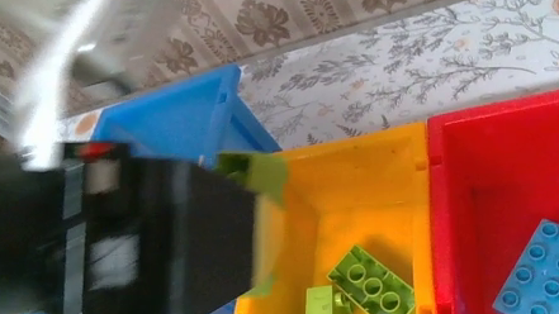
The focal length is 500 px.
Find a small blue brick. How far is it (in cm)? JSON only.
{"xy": [558, 255], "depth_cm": 28.1}
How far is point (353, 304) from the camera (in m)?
0.347
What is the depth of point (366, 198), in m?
0.373
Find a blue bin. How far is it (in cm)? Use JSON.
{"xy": [192, 119], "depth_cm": 44.0}
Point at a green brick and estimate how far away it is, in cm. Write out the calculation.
Location: (361, 276)
Edge pixels: (363, 310), (393, 275)
Size in pixels = √((393 − 363)² + (310 − 275)²) = 46 px
Actual size ≈ 3.0 cm
Distance from the camera = focal length × actual size / size in pixels = 500 × 3.0 / 46 = 32.6 cm
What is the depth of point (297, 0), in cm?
54.5
